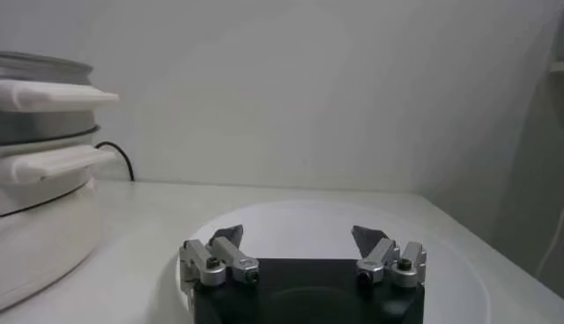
| the plate at <291, 216> observed depth (cm) | 44 |
| camera-nearest of the surface at <357, 305> and the surface at <345, 33> | surface at <357, 305> |
| range to the surface at <548, 150> (cm) | 62 |
| closest between the surface at <35, 249> and the surface at <363, 40> | surface at <35, 249> |
| range the surface at <357, 305> to the plate at <291, 216> (cm) | 31 |
